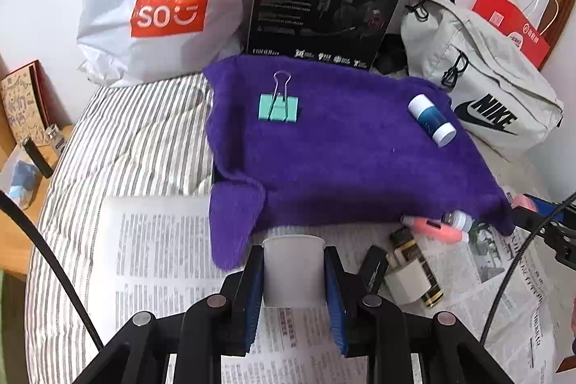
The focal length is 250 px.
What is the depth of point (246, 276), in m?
0.093
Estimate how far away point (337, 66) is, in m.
0.304
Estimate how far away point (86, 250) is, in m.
0.153
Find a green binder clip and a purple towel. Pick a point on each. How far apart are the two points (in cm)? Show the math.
Green binder clip: at (275, 106), depth ≈ 25.9 cm
Purple towel: at (354, 158), depth ≈ 25.7 cm
Gap across the image ≈ 10.1 cm
Depth gap = 25.9 − 25.7 = 0.2 cm
Distance = √(gap across the image² + depth gap²) = √(10.1² + 0.2²) = 10.1 cm
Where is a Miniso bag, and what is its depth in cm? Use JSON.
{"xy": [162, 5], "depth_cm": 18.2}
